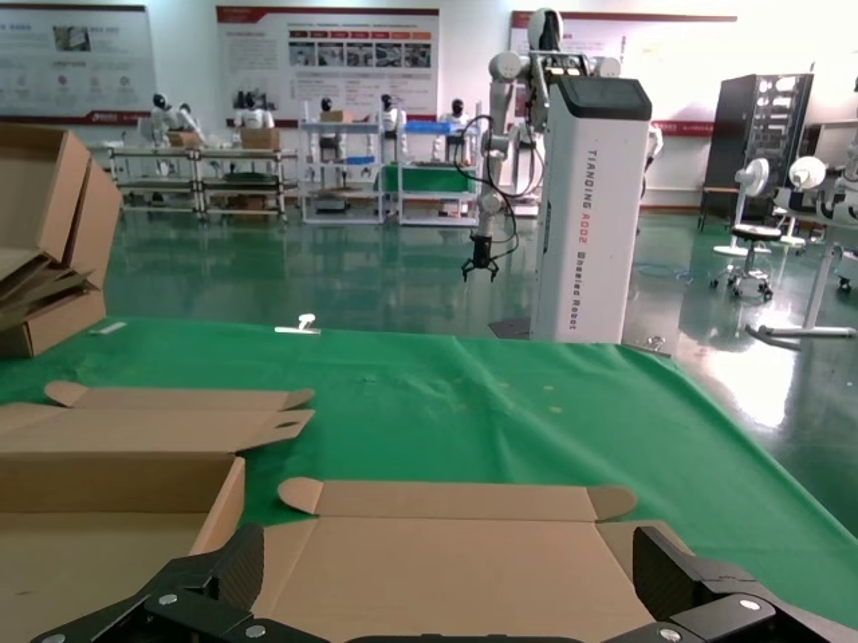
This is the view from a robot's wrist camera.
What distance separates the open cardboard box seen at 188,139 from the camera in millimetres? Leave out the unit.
5387
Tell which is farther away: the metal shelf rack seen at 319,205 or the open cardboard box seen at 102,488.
metal shelf rack
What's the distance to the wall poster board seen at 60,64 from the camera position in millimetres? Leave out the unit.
5552
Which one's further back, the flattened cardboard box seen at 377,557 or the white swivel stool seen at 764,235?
white swivel stool
